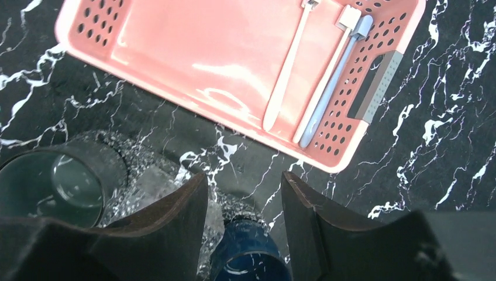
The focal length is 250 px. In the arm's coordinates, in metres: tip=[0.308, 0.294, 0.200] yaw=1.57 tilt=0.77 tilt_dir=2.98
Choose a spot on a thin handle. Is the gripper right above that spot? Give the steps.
Thin handle: pixel (317, 93)
Going straight down, the gripper lands at: (219, 140)
Offset right in the image: about 0.129 m
Offset up in the image: about 0.061 m
Image right, in the arm's axes = (cos(yaw), sin(yaw)) = (cos(1.57), sin(1.57)) = (0.001, 1.000)
Image up, in the arm's axes = (-sin(yaw), cos(yaw)) = (-1.000, 0.001)
Move = offset right * image right + offset up * image up = 0.129 * (0.001, 1.000) + 0.061 * (-1.000, 0.001) = (-0.061, 0.129) m
Goal = tip + move = (0.308, 0.294) + (-0.061, 0.129) = (0.247, 0.423) m
Distance to move = sqrt((-0.061)^2 + 0.129^2) = 0.143 m
Lined up (within 0.02 m)? 0.143 >= 0.02, so no
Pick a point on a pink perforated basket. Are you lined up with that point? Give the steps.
Pink perforated basket: pixel (199, 50)
Going straight down, the gripper lands at: (219, 140)
Offset right in the image: about -0.022 m
Offset up in the image: about 0.110 m
Image right, in the arm's axes = (cos(yaw), sin(yaw)) = (cos(1.57), sin(1.57)) = (0.001, 1.000)
Image up, in the arm's axes = (-sin(yaw), cos(yaw)) = (-1.000, 0.001)
Move = offset right * image right + offset up * image up = -0.022 * (0.001, 1.000) + 0.110 * (-1.000, 0.001) = (-0.110, -0.022) m
Goal = tip + move = (0.308, 0.294) + (-0.110, -0.022) = (0.198, 0.272) m
Distance to move = sqrt((-0.110)^2 + (-0.022)^2) = 0.112 m
Lined up (within 0.02 m)? 0.112 >= 0.02, so no
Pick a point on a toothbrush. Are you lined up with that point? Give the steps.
Toothbrush: pixel (364, 24)
Going straight down, the gripper lands at: (219, 140)
Offset right in the image: about 0.179 m
Offset up in the image: about 0.143 m
Image right, in the arm's axes = (cos(yaw), sin(yaw)) = (cos(1.57), sin(1.57)) = (0.001, 1.000)
Image up, in the arm's axes = (-sin(yaw), cos(yaw)) = (-1.000, 0.001)
Move = offset right * image right + offset up * image up = 0.179 * (0.001, 1.000) + 0.143 * (-1.000, 0.001) = (-0.143, 0.179) m
Goal = tip + move = (0.308, 0.294) + (-0.143, 0.179) = (0.165, 0.473) m
Distance to move = sqrt((-0.143)^2 + 0.179^2) = 0.229 m
Lined up (within 0.02 m)? 0.229 >= 0.02, so no
